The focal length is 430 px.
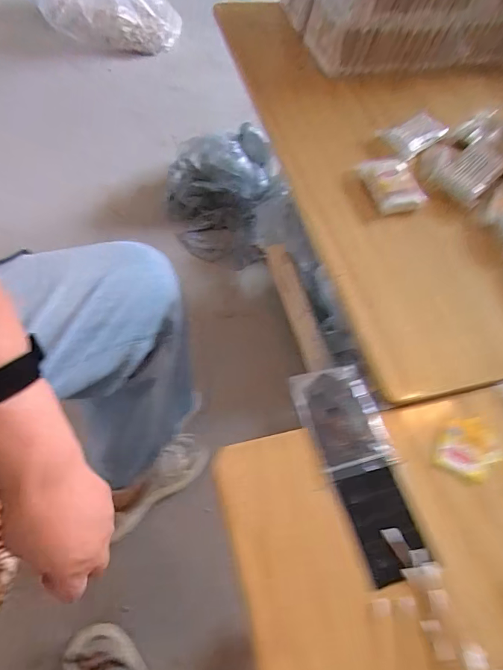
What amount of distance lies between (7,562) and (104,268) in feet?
0.99

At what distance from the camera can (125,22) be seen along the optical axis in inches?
60.33

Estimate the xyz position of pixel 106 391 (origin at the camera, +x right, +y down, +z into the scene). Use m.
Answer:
(-0.170, 0.066, 0.499)

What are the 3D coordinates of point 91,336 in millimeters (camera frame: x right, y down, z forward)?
(-170, 1, 451)

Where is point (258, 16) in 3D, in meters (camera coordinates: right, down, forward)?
(0.014, -0.623, 0.833)

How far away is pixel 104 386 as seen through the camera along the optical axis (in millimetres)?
496

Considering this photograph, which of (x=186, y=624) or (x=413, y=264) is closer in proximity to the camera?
(x=413, y=264)

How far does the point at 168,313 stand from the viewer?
0.52 m

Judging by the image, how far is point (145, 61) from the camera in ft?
5.27

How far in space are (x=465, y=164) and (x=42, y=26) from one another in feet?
6.06

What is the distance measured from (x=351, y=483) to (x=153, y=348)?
11.07 inches

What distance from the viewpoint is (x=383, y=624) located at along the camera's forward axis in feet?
1.04

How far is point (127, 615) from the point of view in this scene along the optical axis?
757mm

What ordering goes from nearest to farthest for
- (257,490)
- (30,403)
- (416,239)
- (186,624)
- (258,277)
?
(30,403)
(257,490)
(416,239)
(186,624)
(258,277)

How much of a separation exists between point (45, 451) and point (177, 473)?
0.55 metres

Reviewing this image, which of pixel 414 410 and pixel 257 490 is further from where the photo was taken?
pixel 414 410

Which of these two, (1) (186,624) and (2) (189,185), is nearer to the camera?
(1) (186,624)

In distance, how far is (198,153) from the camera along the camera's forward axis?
1.14 m

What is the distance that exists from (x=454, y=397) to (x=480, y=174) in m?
0.31

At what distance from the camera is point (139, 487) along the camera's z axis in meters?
0.73

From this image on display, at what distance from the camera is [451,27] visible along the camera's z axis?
658mm

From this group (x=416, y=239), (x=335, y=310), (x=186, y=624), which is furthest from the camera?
(x=335, y=310)

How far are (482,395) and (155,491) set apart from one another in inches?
23.20
